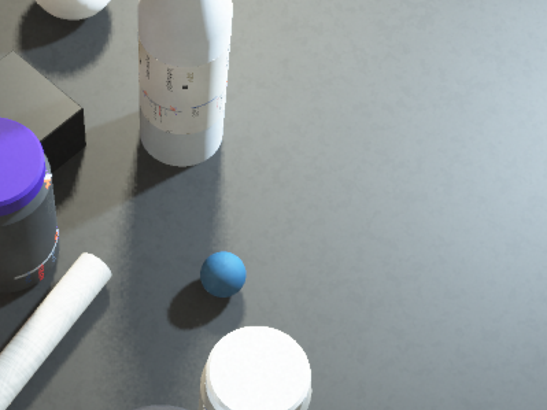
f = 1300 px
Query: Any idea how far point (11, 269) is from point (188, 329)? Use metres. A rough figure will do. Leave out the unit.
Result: 0.12
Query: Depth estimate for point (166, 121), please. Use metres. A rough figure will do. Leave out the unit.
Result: 0.88
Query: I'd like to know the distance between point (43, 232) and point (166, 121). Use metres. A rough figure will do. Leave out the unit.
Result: 0.12
